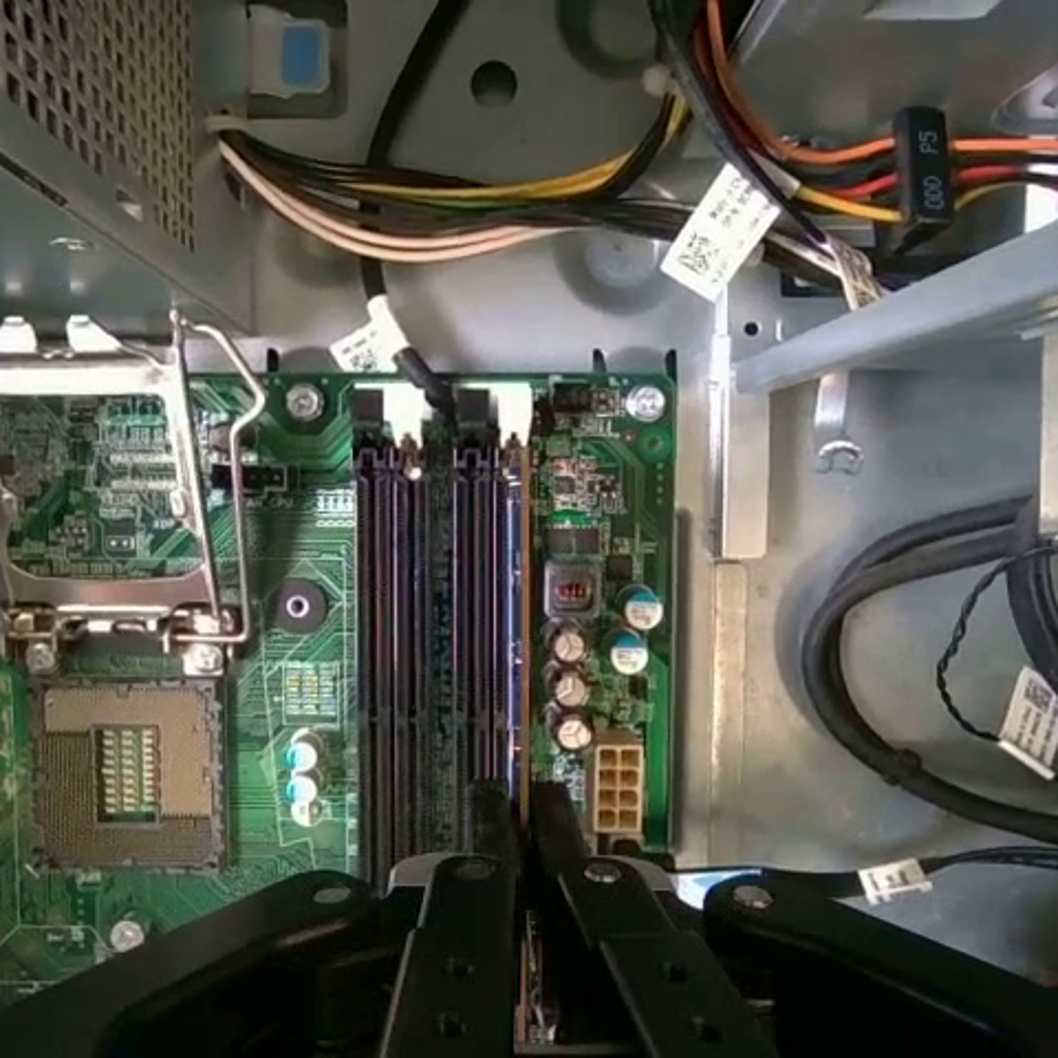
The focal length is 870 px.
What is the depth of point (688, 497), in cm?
19.3
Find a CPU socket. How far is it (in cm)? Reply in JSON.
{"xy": [131, 772], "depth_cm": 18.8}
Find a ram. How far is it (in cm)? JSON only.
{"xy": [519, 620], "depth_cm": 17.4}
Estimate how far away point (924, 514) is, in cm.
19.8
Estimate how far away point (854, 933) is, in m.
0.10
